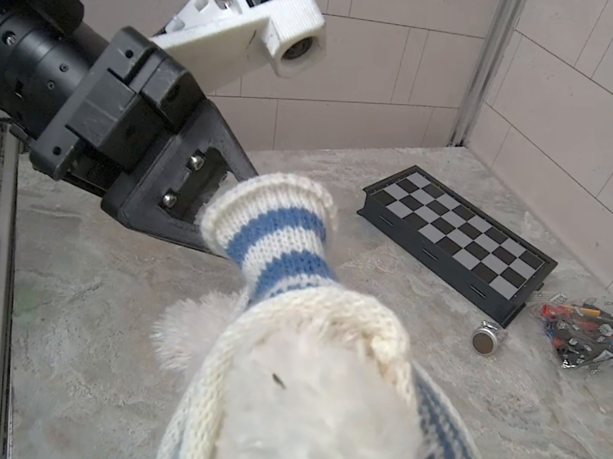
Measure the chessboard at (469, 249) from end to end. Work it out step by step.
Physical span ≈ 24.5 cm
Edges: (379, 181), (530, 295)
Apparent span = √((530 − 379)² + (295 − 181)²) = 189 px
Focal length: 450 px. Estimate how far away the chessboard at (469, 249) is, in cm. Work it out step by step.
Depth = focal length × physical span ÷ apparent span = 450 × 24.5 ÷ 189 = 58.3 cm
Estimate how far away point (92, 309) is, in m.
0.423
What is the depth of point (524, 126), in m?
0.783
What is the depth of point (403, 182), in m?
0.638
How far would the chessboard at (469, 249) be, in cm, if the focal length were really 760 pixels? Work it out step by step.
Depth = focal length × physical span ÷ apparent span = 760 × 24.5 ÷ 189 = 98.5 cm
